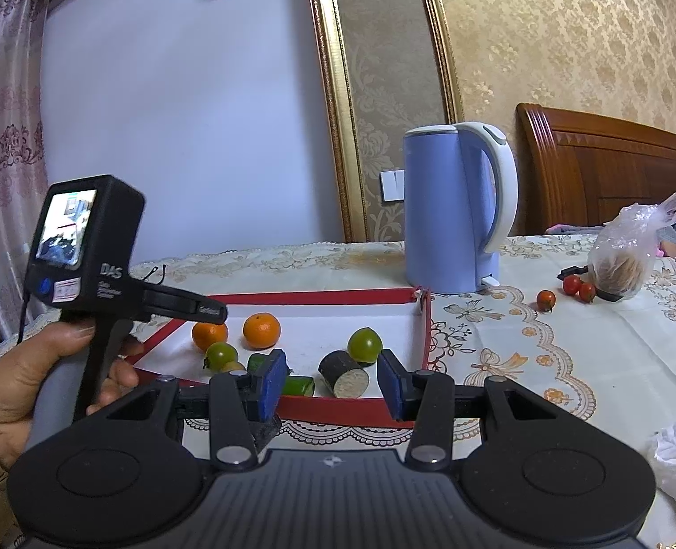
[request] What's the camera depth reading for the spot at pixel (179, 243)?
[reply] 1101 millimetres
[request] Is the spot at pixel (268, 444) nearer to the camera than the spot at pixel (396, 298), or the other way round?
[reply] the spot at pixel (268, 444)
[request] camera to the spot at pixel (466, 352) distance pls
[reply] 310 millimetres
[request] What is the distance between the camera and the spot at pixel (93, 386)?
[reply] 162 millimetres
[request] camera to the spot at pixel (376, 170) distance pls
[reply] 941 millimetres
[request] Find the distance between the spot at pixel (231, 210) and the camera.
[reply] 1067 millimetres
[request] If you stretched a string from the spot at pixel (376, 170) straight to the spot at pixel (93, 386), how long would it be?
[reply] 907 millimetres
